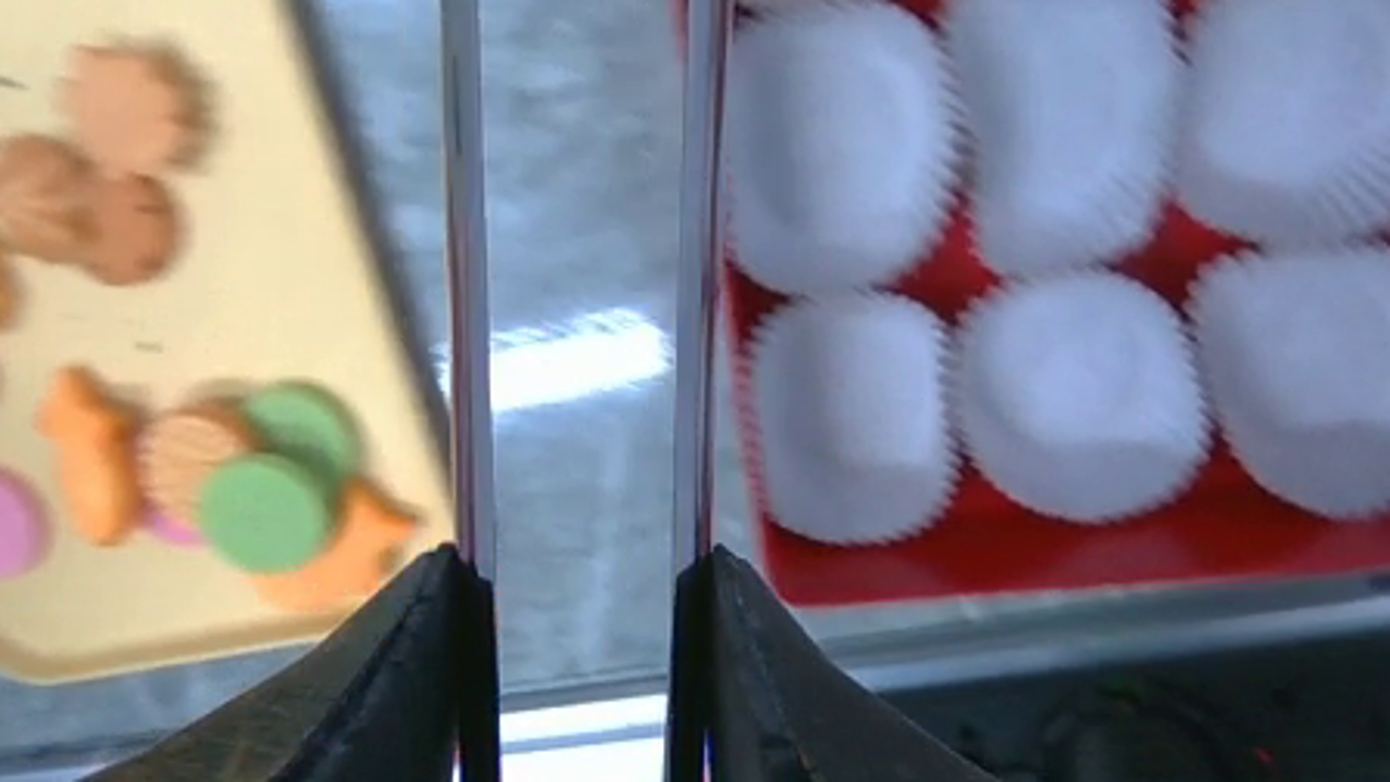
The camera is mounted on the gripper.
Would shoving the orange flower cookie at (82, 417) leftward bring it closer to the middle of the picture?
No
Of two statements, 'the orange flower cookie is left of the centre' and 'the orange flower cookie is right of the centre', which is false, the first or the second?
The second
